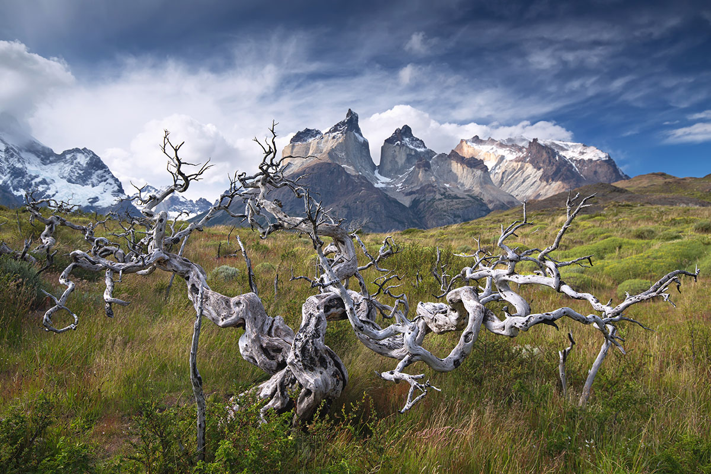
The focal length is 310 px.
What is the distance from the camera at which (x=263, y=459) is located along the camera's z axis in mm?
2016

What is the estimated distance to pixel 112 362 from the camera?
11.6 feet

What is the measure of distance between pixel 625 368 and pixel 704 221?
1594 centimetres

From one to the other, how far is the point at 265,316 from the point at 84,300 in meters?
4.25

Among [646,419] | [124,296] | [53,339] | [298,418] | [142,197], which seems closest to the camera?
[298,418]

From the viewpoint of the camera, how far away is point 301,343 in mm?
2744

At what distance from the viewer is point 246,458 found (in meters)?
1.93

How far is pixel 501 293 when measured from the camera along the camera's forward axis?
9.44ft

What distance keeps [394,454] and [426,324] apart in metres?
1.36

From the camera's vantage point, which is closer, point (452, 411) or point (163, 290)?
point (452, 411)

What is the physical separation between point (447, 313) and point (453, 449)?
1185mm

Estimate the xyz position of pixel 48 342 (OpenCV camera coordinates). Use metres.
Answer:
(-3.84, 1.32, 3.94)

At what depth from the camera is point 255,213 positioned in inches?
157

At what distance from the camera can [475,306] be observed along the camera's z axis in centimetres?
273

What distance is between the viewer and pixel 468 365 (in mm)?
3920

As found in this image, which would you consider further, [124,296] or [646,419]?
[124,296]

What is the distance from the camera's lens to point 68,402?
9.58ft

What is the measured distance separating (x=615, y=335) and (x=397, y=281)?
17.0 ft

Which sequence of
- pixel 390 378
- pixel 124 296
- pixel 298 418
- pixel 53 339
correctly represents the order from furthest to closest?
pixel 124 296 > pixel 53 339 > pixel 298 418 > pixel 390 378

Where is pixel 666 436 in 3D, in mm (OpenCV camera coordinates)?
(2750, 1764, 2783)

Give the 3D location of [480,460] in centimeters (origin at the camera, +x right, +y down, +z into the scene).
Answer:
(96, 172, 242)

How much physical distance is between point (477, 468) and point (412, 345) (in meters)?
1.04

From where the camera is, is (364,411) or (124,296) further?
(124,296)
